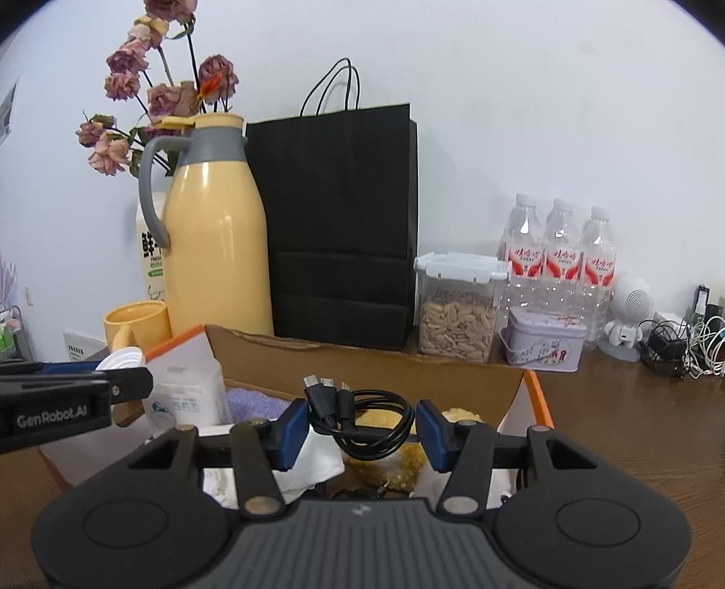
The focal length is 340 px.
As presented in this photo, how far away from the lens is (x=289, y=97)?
48.0cm

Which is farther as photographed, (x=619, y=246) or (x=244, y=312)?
(x=619, y=246)

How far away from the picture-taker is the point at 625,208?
0.406 m

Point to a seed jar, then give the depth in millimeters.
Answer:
[458,313], 408 millimeters

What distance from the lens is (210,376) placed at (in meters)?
0.212

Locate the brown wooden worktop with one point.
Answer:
(635, 408)

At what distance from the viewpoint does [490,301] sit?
0.388 m

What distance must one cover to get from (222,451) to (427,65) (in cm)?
57.8

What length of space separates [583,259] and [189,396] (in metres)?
0.521

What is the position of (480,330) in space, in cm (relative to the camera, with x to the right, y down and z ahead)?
(14.6, 0.4, 40.2)

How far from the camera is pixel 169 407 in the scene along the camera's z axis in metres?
0.202

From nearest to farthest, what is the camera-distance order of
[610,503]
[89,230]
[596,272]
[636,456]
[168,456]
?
[610,503] → [168,456] → [636,456] → [596,272] → [89,230]

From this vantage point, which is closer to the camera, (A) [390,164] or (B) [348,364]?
(B) [348,364]

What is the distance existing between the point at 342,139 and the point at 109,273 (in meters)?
0.751

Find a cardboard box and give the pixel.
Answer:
[372,358]

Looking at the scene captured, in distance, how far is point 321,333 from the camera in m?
0.482

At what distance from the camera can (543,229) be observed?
44.2 cm

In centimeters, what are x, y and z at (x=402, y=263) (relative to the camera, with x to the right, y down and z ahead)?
(5.0, -8.0, 42.0)

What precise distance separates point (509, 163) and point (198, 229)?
0.447 metres

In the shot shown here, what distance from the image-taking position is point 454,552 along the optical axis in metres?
0.043
